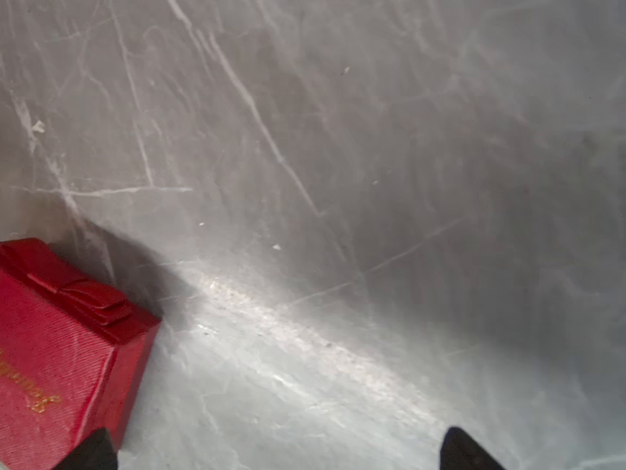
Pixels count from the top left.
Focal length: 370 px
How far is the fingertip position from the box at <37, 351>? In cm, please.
Around 11.9 centimetres, I'd say.
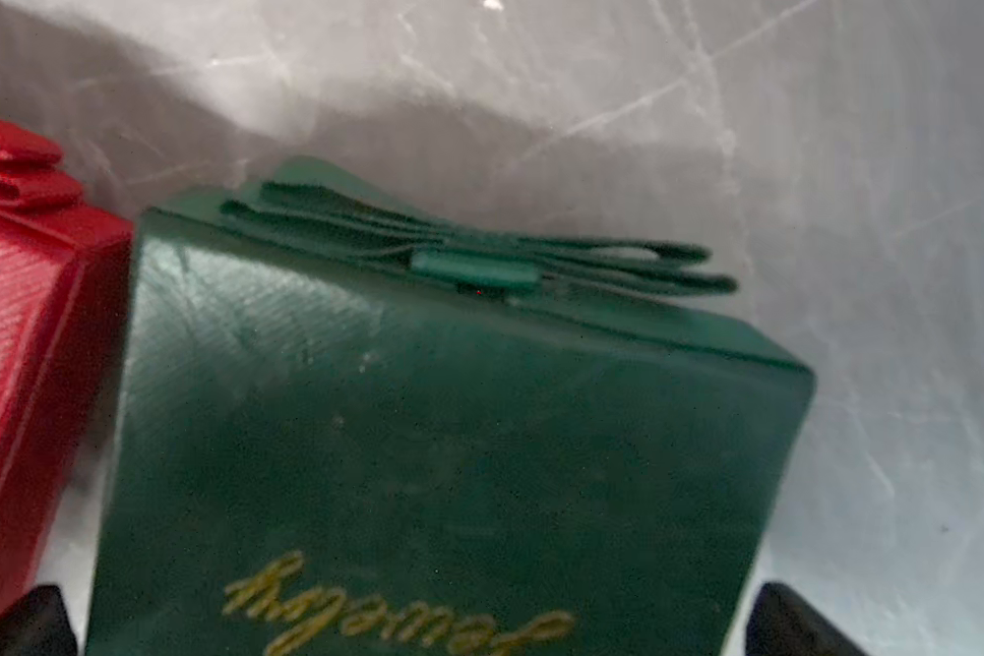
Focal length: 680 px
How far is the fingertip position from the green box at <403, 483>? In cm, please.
Around 2.5 centimetres, I'd say.
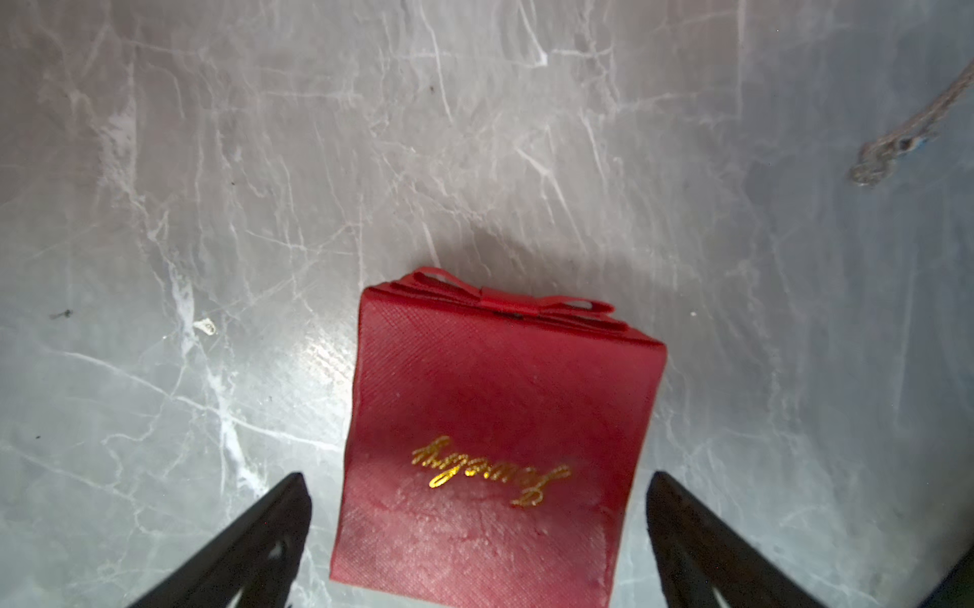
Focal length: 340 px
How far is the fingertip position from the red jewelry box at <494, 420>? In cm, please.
Around 1.9 centimetres, I'd say.
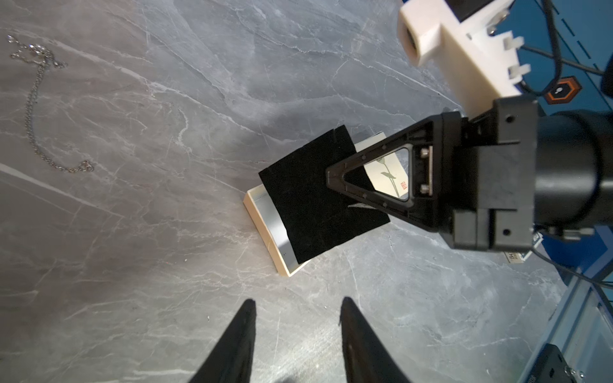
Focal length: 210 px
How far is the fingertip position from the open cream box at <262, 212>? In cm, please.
Around 12.0 centimetres, I'd say.
